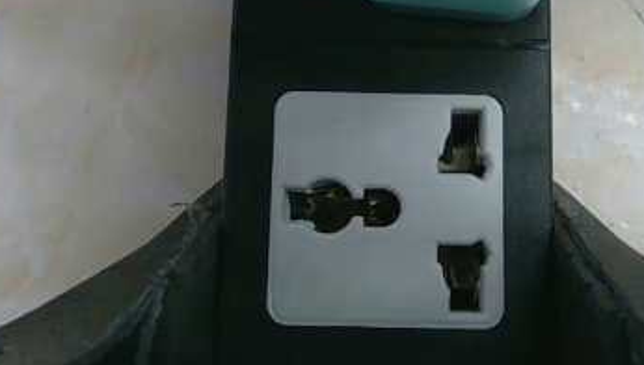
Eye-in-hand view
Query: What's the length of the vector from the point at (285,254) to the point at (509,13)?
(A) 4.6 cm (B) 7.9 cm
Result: (A) 4.6 cm
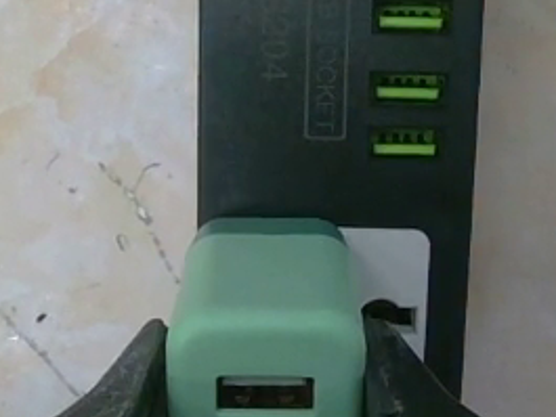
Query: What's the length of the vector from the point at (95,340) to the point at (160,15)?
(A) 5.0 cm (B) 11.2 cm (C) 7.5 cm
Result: (C) 7.5 cm
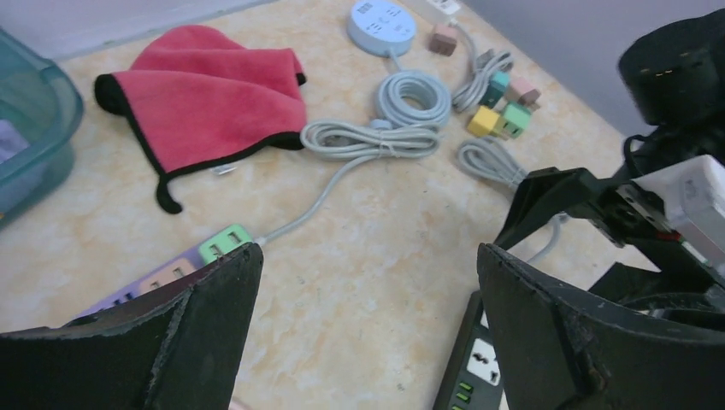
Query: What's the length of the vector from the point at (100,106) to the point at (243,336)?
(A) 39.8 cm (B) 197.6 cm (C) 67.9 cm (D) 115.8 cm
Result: (A) 39.8 cm
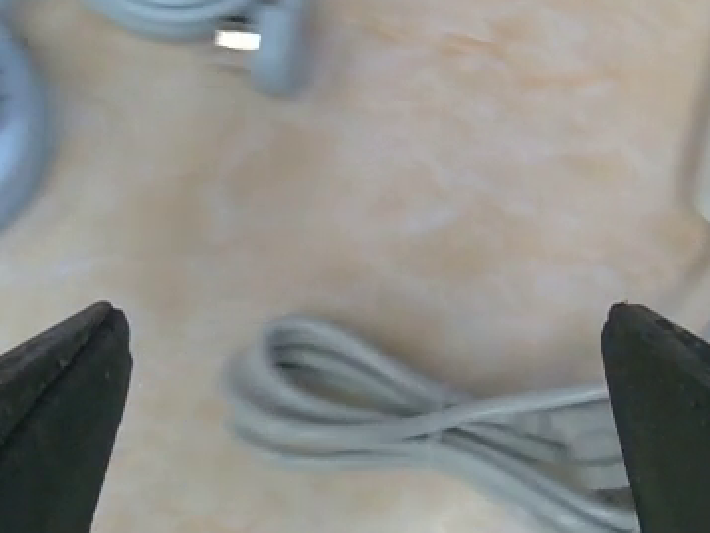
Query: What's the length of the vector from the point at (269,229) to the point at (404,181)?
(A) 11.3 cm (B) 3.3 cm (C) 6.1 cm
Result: (C) 6.1 cm
